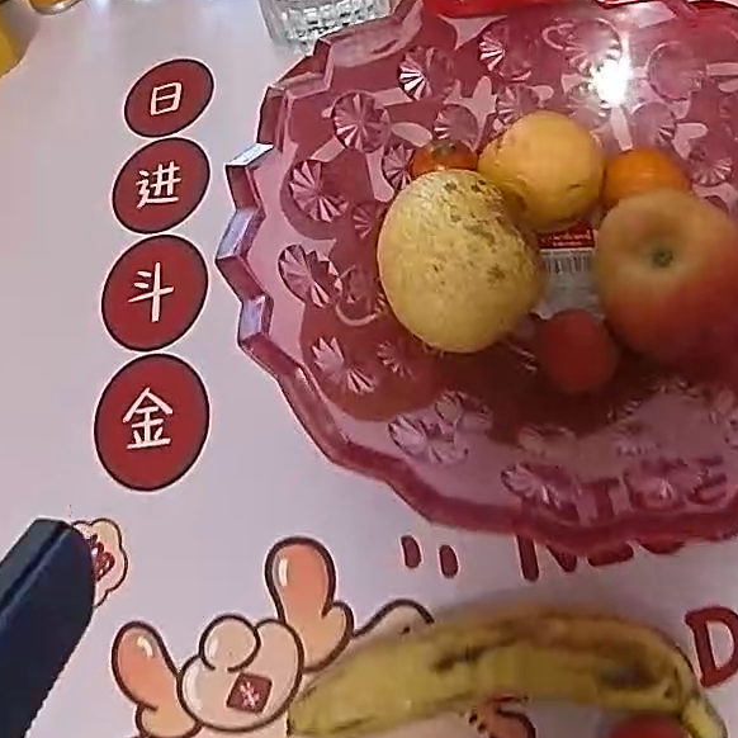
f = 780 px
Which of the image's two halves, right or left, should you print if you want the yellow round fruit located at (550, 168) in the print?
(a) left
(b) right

b

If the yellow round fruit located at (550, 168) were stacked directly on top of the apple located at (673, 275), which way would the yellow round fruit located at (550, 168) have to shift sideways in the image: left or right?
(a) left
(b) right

b

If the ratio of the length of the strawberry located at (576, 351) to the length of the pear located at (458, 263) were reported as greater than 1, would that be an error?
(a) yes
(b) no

a

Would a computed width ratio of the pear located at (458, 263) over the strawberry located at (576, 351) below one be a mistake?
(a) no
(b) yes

b

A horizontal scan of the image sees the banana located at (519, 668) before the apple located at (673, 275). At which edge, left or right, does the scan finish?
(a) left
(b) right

b

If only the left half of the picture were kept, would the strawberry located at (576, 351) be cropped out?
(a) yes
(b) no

a

